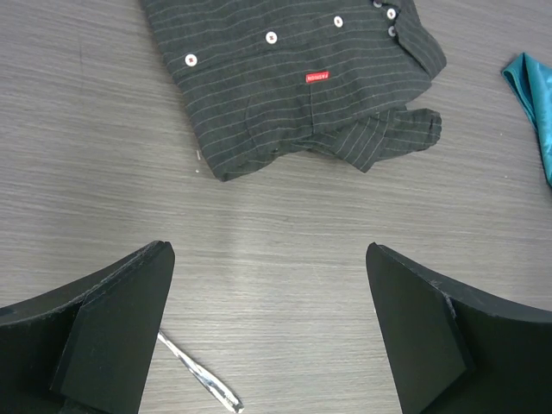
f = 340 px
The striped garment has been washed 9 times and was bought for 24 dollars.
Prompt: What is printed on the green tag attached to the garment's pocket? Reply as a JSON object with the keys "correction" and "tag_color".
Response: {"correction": "The tag is not green; it is red, and its small lettering is too unclear to read for certain.", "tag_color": "red"}

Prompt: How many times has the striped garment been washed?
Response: 9 times

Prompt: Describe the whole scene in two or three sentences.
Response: A grey wood-grain surface is seen from above, with a dark pinstriped garment spread at the top and running out of view. A piece of shiny teal fabric sits at the right edge, and a slim whitish item lies at the lower left. Two black gripper fingers reach in from the bottom corners, with nothing held between them.

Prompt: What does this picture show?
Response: It shows a dark striped garment with white buttons lying on a grey wood-grain surface, with a gripper's two black fingers in the foreground, a shiny teal cloth at the right edge and a thin whitish object at the lower left.

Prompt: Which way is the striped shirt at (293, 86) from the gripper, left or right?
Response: right

